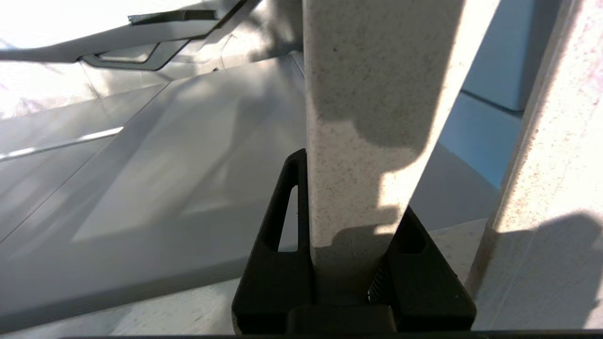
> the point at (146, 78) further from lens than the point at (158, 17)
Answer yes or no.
Yes
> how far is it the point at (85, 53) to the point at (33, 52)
0.11 m
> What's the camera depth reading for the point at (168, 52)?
0.65 m
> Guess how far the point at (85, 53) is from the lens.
0.64 m
